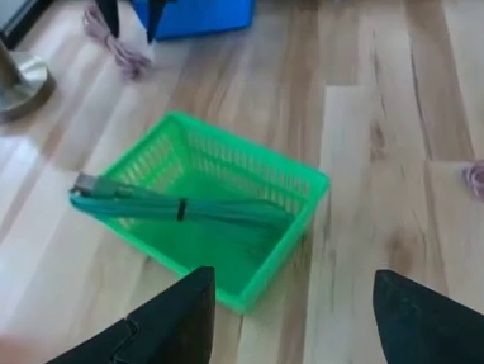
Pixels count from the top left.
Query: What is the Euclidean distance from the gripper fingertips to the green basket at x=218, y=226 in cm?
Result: 20.0 centimeters
